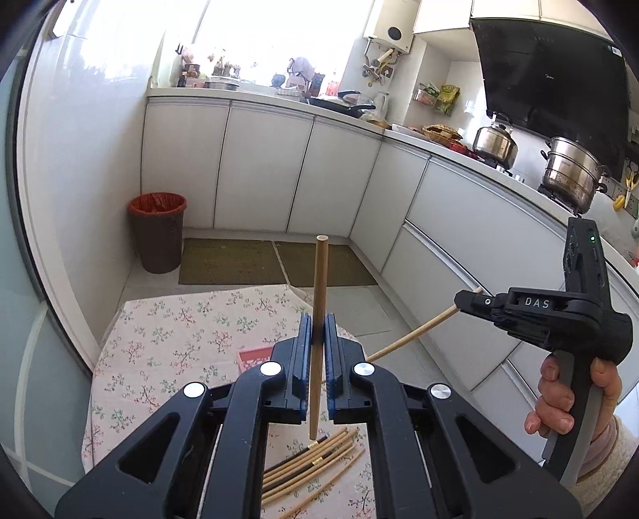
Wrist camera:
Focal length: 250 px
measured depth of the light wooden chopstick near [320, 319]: 0.12 m
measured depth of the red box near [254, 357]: 0.39 m
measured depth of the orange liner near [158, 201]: 0.93 m
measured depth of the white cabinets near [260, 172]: 1.11 m
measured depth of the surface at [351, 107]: 1.13 m
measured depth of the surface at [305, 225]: 1.39 m
